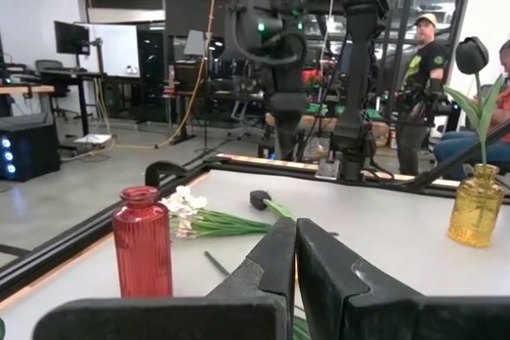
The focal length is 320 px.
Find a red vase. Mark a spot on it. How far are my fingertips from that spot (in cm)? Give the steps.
Where the fingertips would meet: at (294, 234), depth: about 11.0 cm
Red vase: at (141, 219), depth: about 28.7 cm
Ahead = object depth - fingertip depth = 28.7 - 11.0 = 17.7 cm
Right of the fingertips: about -12.3 cm
Down from the fingertips: about 1.8 cm
Straight-line distance = sqrt(ahead^2 + right^2 + down^2) = sqrt(17.7^2 + (-12.3)^2 + 1.8^2) = 21.6 cm
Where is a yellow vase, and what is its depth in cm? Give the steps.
Position in the image: (480, 195)
Opposite edges: (467, 244), (487, 165)
Span in the image = sqrt((487 - 467)^2 + (244 - 165)^2) = 81 px
True span: about 13.0 cm
Depth = focal length * true span / span in the image = 320 * 13.0 / 81 = 51.4 cm
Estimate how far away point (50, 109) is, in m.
3.446
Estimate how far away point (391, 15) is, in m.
0.652
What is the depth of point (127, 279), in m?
0.305
